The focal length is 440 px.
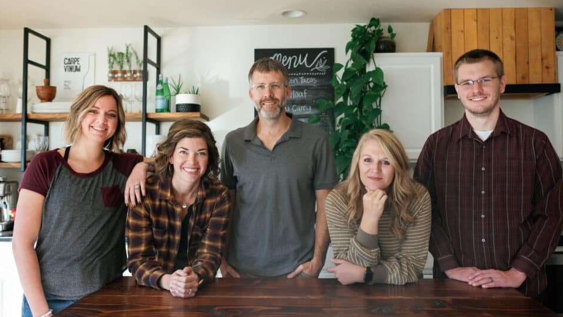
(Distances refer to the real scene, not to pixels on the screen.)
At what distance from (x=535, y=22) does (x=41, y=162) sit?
338 cm

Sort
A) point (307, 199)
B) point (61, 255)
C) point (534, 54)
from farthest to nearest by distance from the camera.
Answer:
point (534, 54)
point (307, 199)
point (61, 255)

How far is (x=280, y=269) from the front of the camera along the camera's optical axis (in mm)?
1830

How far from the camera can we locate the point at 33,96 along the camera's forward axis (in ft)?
12.3

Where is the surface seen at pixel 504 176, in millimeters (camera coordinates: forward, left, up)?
(1674, -858, -69)

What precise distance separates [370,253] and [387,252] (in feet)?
0.48

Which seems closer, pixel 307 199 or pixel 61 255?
pixel 61 255

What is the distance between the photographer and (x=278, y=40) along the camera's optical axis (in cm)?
362

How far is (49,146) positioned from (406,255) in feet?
10.8

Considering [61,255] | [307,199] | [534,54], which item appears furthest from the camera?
[534,54]

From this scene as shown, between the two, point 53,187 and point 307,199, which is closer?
point 53,187

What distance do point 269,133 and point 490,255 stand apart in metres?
1.01

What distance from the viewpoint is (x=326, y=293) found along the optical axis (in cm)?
137

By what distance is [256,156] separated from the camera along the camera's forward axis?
73.8 inches

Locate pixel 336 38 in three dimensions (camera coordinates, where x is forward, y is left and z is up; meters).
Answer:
(3.60, -0.45, 0.98)

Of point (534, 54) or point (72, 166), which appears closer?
point (72, 166)

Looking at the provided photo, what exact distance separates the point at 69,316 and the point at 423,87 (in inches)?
112

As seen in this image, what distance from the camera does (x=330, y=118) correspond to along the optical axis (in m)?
3.54

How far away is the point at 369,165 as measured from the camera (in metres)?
1.63

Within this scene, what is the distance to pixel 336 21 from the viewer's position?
11.6ft

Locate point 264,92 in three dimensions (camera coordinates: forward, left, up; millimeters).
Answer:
(1821, 72, 274)

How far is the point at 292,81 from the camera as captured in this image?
3.58 metres

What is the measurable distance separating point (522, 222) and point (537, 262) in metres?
0.15
